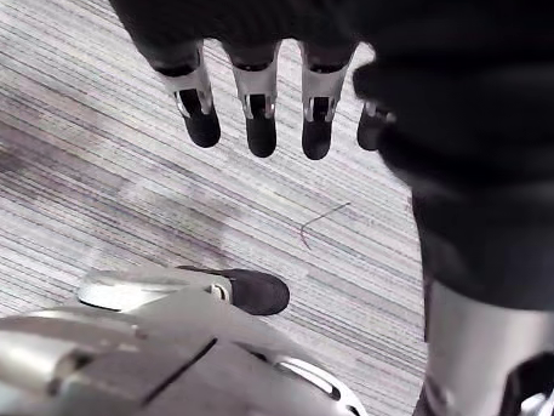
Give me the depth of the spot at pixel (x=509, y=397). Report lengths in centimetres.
Depth: 7.9 centimetres.
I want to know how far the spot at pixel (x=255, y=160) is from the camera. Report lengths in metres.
I'd say 0.590 metres.
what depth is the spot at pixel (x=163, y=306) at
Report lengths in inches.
I'd estimate 8.4 inches.
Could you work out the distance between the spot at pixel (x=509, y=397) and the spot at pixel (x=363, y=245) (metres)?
Just about 0.520 metres.
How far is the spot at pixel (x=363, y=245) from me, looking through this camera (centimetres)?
59.1 centimetres.
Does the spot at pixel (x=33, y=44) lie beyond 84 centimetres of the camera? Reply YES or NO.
NO
